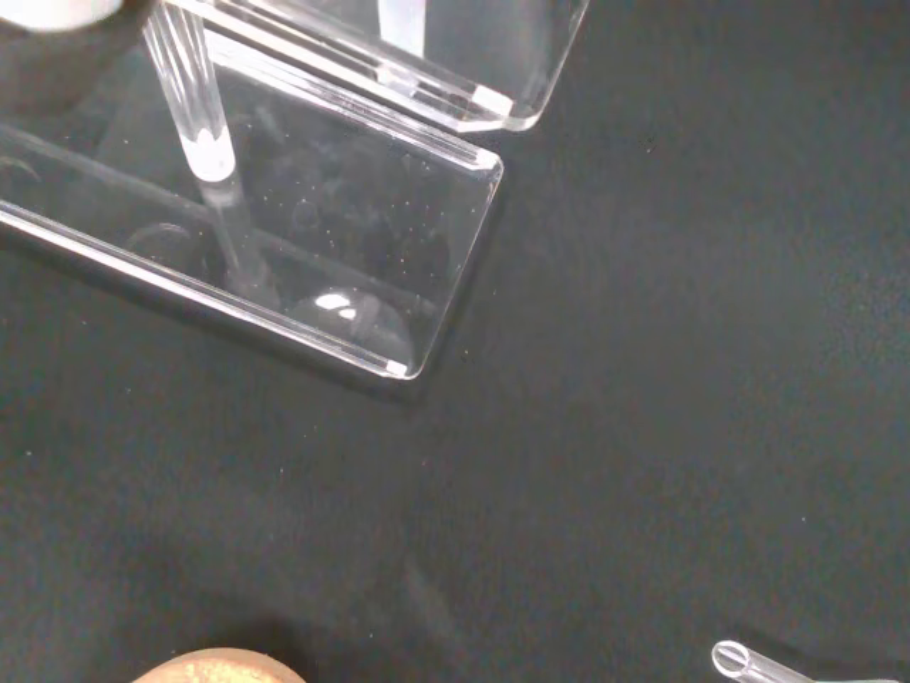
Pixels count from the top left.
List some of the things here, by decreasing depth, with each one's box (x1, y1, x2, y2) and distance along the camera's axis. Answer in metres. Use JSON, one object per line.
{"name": "clear plastic box", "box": [0, 0, 584, 380], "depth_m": 0.309}
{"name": "clear glass test tube", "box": [144, 1, 236, 182], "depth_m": 0.236}

